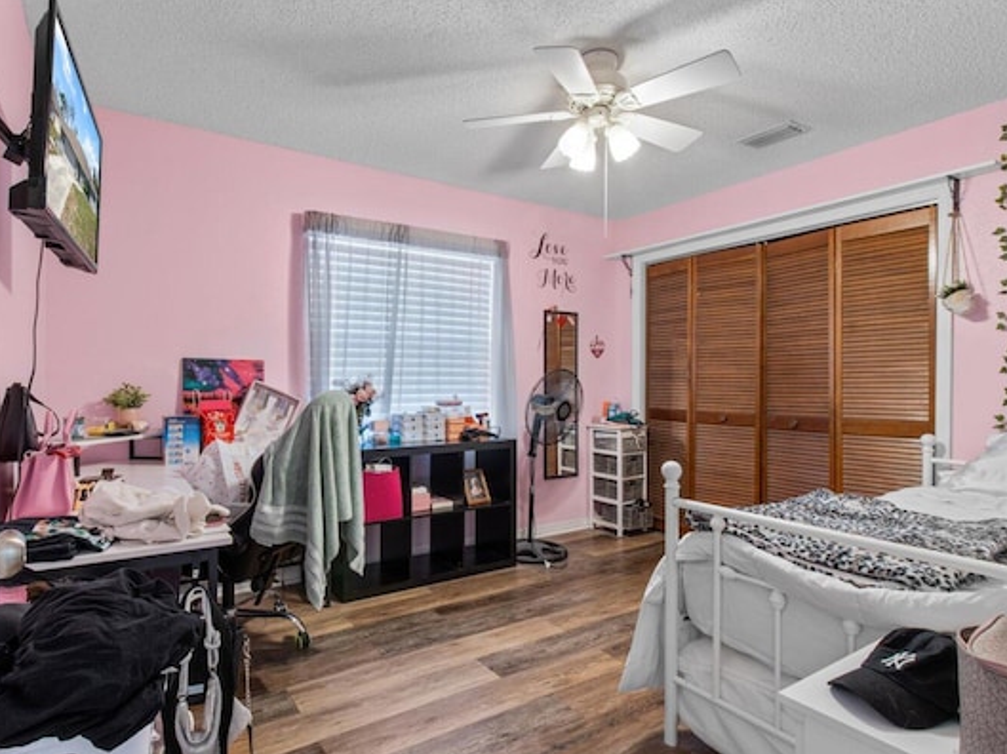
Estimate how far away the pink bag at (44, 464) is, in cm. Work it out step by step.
Edges: (59, 418), (50, 518)
Actual span: about 30.9 cm
Span in the image = sqrt((59 - 50)^2 + (518 - 418)^2) = 100 px
Focal length: about 580 px
Depth = focal length * actual span / span in the image = 580 * 30.9 / 100 = 179.2 cm
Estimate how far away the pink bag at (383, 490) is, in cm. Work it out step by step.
Edges: (382, 464), (382, 522)
Actual span: about 32.9 cm
Span in the image = 522 - 464 = 58 px
Depth = focal length * actual span / span in the image = 580 * 32.9 / 58 = 329.0 cm
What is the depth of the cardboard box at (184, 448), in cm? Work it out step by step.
Edges: (180, 415), (179, 473)
Actual span: about 29.2 cm
Span in the image = sqrt((180 - 179)^2 + (473 - 415)^2) = 58 px
Depth = focal length * actual span / span in the image = 580 * 29.2 / 58 = 292.0 cm
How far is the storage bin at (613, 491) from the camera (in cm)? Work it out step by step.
Edges: (592, 489), (643, 491)
Actual span: about 39.5 cm
Span in the image = sqrt((643 - 592)^2 + (491 - 489)^2) = 51 px
Depth = focal length * actual span / span in the image = 580 * 39.5 / 51 = 449.2 cm
